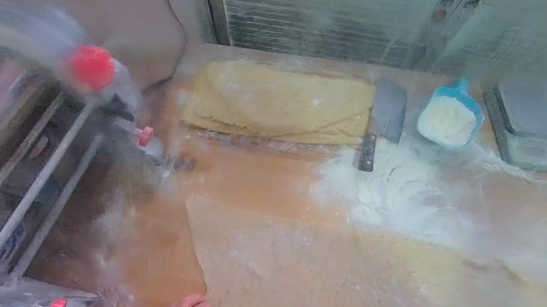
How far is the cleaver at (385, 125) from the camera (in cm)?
59.0
